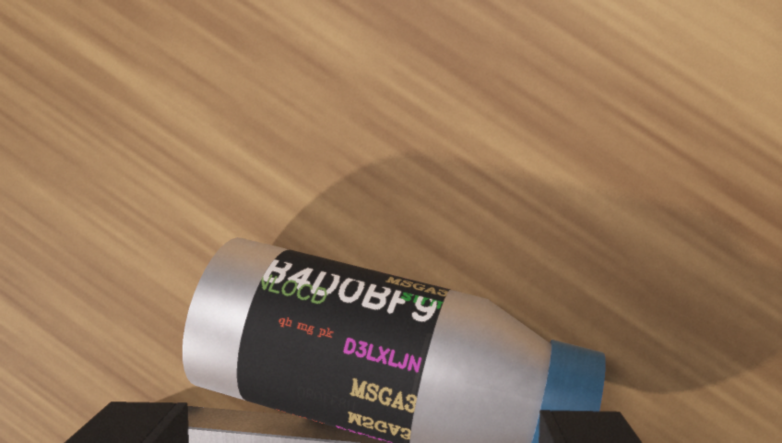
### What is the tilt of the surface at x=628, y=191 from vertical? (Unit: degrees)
90 deg

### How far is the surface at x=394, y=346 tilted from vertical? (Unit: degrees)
55 deg

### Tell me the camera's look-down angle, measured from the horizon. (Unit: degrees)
71 deg

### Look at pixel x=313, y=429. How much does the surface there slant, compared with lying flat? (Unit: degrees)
90 deg

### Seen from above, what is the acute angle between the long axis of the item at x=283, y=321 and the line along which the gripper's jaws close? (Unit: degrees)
10 deg

